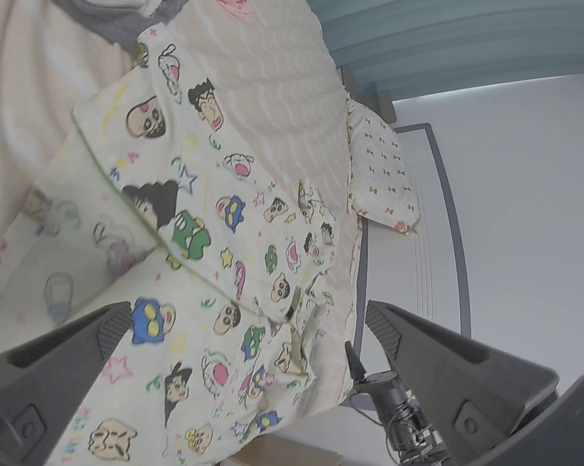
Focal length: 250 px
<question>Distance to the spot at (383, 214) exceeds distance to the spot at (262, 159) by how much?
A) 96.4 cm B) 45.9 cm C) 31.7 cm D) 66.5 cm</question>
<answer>D</answer>
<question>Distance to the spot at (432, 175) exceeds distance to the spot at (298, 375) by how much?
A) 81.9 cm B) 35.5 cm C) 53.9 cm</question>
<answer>A</answer>
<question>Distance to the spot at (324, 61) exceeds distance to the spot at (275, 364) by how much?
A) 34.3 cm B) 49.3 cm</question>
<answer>B</answer>
